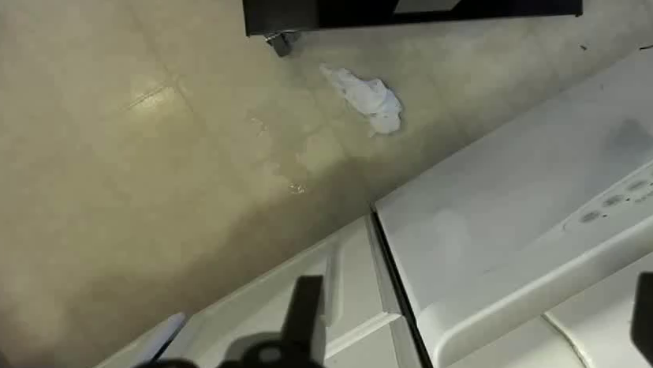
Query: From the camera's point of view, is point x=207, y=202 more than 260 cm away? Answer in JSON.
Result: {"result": false}
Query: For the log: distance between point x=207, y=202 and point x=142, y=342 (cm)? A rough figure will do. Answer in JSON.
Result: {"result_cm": 33}
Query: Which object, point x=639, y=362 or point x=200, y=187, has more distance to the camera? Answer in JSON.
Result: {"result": "point x=200, y=187"}
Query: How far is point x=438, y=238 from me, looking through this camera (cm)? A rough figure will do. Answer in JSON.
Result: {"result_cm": 67}
